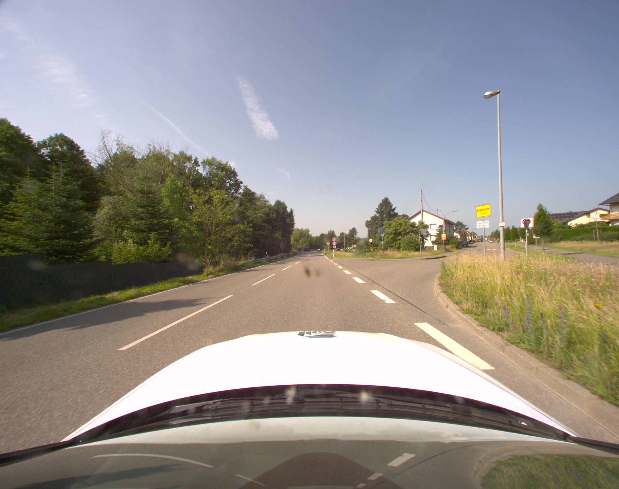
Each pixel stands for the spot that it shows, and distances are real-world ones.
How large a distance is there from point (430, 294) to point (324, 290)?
9.91 ft

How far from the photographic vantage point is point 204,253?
26.2m

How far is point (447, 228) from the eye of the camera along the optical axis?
189ft

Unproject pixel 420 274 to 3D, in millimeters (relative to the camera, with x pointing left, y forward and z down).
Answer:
(-4575, 9889, 1327)

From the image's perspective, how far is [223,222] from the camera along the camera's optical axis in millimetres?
29146

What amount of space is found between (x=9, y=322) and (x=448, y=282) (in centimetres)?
1065

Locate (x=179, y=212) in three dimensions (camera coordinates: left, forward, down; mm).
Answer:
(12193, 21044, -2780)

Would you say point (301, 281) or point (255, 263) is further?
point (255, 263)

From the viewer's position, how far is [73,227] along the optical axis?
10116 mm

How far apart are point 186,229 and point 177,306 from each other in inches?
625

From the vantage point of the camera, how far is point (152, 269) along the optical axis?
44.3ft

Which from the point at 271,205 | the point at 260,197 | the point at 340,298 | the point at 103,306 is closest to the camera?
the point at 340,298

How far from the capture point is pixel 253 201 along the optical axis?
59.2 meters

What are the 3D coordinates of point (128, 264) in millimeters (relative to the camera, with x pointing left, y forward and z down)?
(9488, 11866, 1073)

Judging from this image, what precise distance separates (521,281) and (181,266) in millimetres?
17712

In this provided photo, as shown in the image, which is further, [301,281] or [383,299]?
[301,281]

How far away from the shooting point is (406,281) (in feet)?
27.6

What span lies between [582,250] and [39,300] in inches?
1589

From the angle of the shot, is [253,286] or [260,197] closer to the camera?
[253,286]

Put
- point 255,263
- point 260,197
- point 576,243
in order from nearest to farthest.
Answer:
point 255,263
point 576,243
point 260,197

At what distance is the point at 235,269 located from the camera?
1686 cm

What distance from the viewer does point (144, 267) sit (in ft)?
42.2

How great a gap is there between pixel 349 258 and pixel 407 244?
41.5 ft
